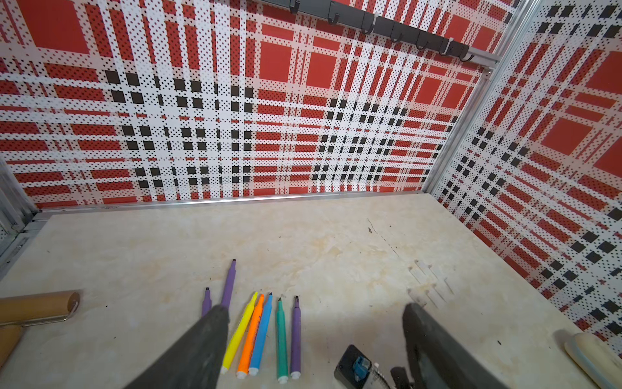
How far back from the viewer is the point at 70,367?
29.0cm

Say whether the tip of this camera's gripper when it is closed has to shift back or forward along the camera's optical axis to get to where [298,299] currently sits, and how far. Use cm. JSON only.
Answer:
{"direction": "forward", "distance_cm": 33.4}

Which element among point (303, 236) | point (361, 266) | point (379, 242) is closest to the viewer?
point (361, 266)

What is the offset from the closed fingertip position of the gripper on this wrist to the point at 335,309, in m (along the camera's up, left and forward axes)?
(-0.164, -0.040, 0.333)

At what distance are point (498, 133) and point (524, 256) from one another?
362 millimetres

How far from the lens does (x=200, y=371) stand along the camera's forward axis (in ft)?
0.251

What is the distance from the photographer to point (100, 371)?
293mm

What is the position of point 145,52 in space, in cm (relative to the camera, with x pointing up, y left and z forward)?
(24.4, 31.5, 40.6)

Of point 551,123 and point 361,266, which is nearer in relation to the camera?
point 361,266

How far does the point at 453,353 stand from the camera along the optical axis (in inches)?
2.63

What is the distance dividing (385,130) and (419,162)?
23.3cm

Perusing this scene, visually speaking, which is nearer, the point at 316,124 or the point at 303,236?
the point at 303,236

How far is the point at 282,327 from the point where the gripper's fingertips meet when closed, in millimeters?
329

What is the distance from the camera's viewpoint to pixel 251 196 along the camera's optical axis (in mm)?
683

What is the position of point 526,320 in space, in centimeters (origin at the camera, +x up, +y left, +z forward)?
(-27.3, -48.3, 49.7)

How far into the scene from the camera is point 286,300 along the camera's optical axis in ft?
1.381

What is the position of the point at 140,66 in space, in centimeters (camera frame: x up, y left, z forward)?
(22.4, 33.3, 41.6)

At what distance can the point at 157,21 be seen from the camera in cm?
38.8

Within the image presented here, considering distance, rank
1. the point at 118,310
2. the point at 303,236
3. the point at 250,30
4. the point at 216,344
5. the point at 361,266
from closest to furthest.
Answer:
1. the point at 216,344
2. the point at 118,310
3. the point at 250,30
4. the point at 361,266
5. the point at 303,236

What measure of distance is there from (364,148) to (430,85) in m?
0.258

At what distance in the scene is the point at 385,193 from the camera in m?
0.836

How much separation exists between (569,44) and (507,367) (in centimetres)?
72.8

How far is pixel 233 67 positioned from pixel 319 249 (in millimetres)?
431

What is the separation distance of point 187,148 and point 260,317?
406 millimetres

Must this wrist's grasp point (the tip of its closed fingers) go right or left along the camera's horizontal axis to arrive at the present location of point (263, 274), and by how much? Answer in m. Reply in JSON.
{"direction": "left", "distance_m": 0.105}

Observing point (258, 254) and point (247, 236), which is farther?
point (247, 236)

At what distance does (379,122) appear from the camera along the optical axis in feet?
2.252
